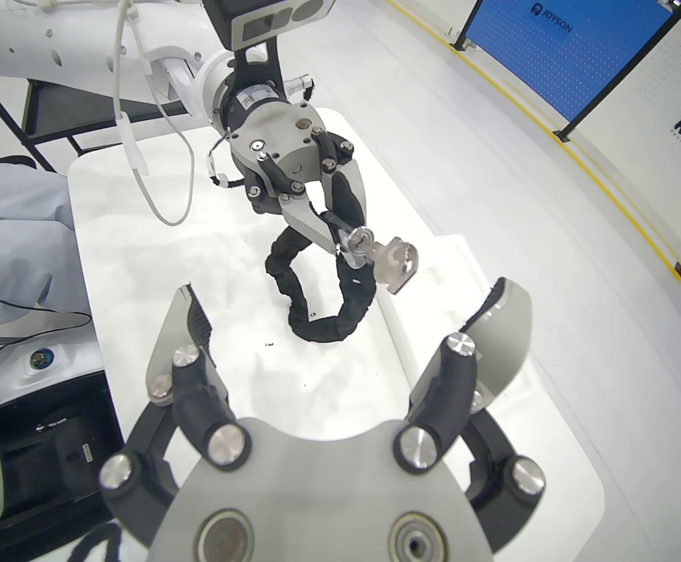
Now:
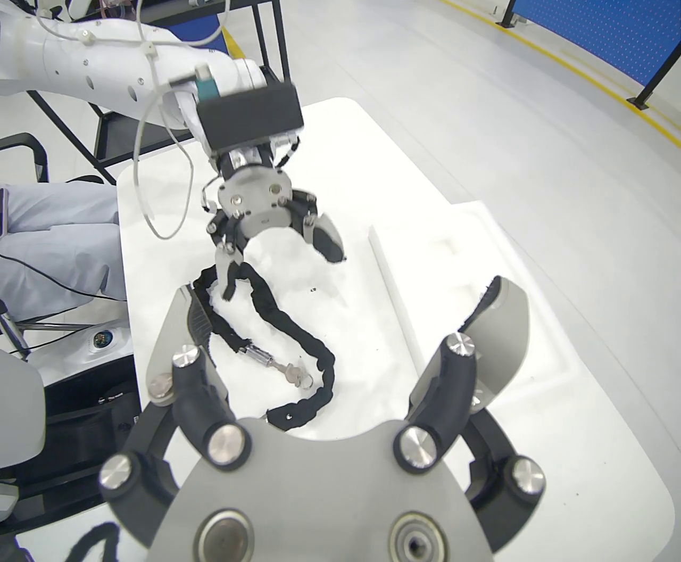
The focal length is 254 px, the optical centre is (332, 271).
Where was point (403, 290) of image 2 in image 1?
[401, 317]
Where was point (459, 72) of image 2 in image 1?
[417, 88]
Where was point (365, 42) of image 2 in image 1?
[329, 40]
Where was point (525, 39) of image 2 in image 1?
[473, 64]
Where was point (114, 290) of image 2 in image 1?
[56, 302]
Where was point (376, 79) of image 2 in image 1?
[340, 80]
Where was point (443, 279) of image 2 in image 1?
[433, 305]
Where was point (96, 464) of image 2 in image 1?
[45, 501]
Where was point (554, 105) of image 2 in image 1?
[494, 131]
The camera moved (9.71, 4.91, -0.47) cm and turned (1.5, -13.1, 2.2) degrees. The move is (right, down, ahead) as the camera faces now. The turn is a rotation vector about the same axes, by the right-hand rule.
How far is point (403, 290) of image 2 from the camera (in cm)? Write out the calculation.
Match in image 1: (401, 317)
Lens distortion: small
With the camera's turn undone = (401, 317) rotated by (-1.5, 13.1, -2.2) degrees = (471, 325)
Disparity in x = 471 - 403 = 68 px
Pixels from centre = 471 - 332 = 139 px
Depth = (focal length × move right - pixels from centre × move ahead) / disparity = (254 × 9.71 - 139 × (-0.47)) / 68 = (2466.34 - (-65.33)) / 68 = 2531.67 / 68 = 37.2 cm
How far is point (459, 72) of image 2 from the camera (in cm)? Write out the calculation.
Match in image 1: (417, 88)
Lens distortion: too large to triangulate
Estimated depth ≈ 189.0 cm
